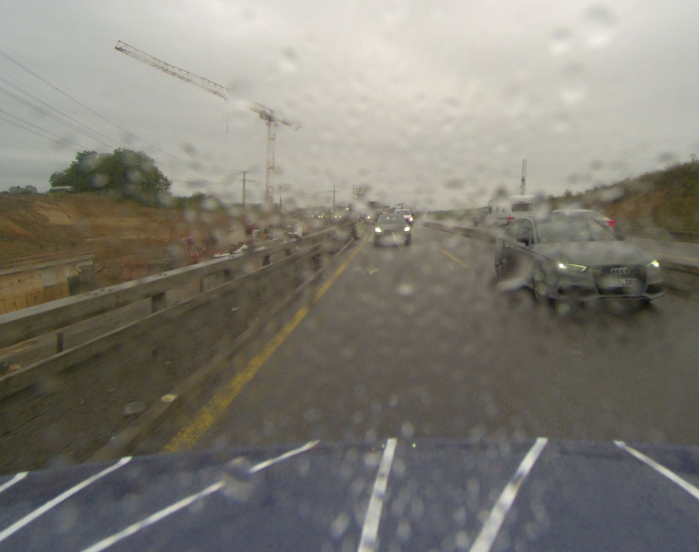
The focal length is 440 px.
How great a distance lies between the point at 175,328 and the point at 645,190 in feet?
123

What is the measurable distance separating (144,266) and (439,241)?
5978 centimetres

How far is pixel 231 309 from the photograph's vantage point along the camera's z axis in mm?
5874

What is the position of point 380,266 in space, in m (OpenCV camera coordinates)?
(1.09, -0.32, 13.86)

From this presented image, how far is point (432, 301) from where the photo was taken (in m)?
8.30

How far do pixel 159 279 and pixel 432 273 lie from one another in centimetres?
6953

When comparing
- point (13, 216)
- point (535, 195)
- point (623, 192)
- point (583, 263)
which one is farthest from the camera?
point (13, 216)

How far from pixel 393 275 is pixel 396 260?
3470 mm

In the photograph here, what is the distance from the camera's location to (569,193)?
52155 mm

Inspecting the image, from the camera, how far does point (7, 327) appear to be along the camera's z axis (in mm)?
45861

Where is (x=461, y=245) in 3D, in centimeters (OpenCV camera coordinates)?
(531, -140, 1996)

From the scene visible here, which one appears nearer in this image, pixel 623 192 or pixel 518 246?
pixel 518 246

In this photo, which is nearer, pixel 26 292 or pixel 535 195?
pixel 535 195

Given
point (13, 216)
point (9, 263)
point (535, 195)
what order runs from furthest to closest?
1. point (13, 216)
2. point (9, 263)
3. point (535, 195)

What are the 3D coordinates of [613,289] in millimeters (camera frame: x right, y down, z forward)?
(4161, 217, 6584)

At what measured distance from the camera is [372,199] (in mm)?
62594

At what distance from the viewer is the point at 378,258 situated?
15.9 metres

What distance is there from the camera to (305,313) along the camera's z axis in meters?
7.81

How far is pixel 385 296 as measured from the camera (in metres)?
8.80

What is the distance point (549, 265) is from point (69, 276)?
60.7 metres

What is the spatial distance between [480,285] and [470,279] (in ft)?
3.23

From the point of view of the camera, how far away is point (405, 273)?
1194 cm

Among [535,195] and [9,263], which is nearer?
[535,195]
